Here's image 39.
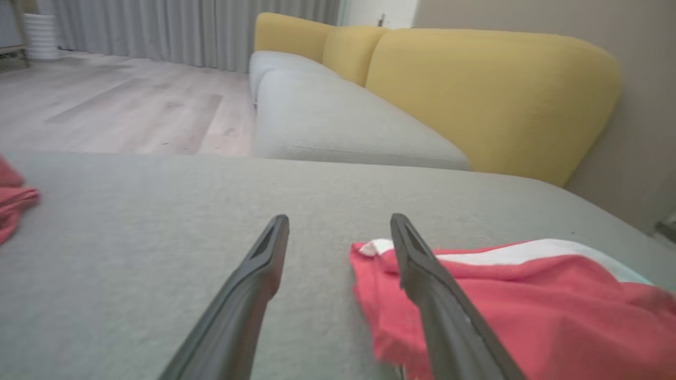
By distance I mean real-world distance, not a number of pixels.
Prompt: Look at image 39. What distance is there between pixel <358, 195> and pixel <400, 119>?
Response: Going straight from pixel <358, 195> to pixel <400, 119> covers 581 mm.

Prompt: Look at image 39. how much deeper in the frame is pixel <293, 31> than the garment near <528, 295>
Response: Measured from the camera, pixel <293, 31> sits behind the garment near <528, 295> by 2236 mm.

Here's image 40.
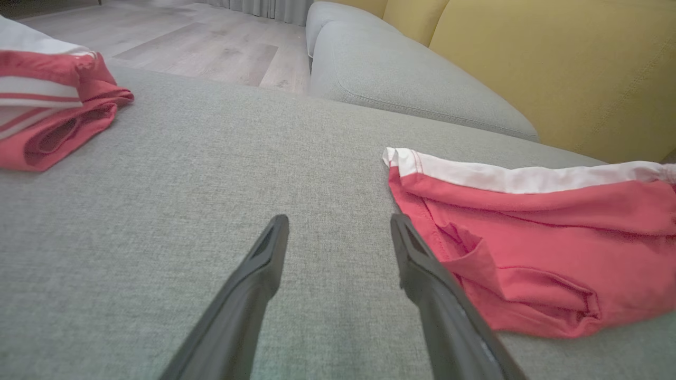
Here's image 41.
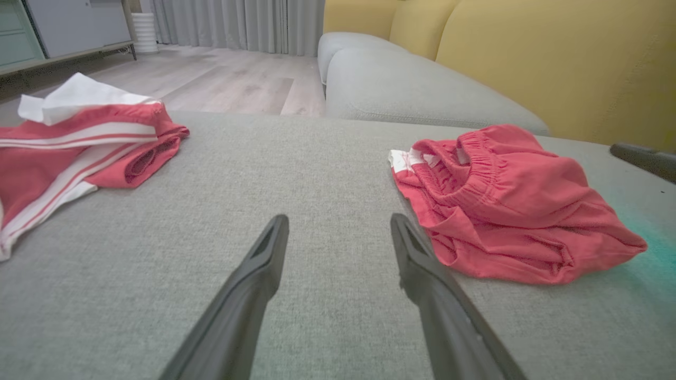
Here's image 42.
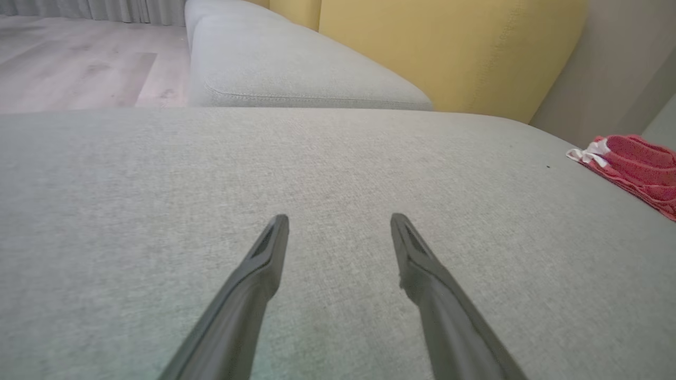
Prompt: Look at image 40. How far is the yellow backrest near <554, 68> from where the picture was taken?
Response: From where the picture was taken, the yellow backrest near <554, 68> is about 672 mm away.

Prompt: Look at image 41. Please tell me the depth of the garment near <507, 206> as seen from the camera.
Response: Judging by eye, the garment near <507, 206> is 172 mm from the camera.

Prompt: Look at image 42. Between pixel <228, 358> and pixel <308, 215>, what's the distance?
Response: The distance separating pixel <228, 358> and pixel <308, 215> is roughly 104 mm.

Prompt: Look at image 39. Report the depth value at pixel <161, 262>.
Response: The camera depth at pixel <161, 262> is 179 mm.

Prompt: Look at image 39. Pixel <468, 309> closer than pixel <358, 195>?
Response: Yes

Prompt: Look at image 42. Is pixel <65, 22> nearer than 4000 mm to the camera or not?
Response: Yes

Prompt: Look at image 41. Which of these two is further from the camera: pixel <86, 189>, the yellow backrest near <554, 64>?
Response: Given pixel <86, 189> and the yellow backrest near <554, 64>, the farther one from the lens is the yellow backrest near <554, 64>.

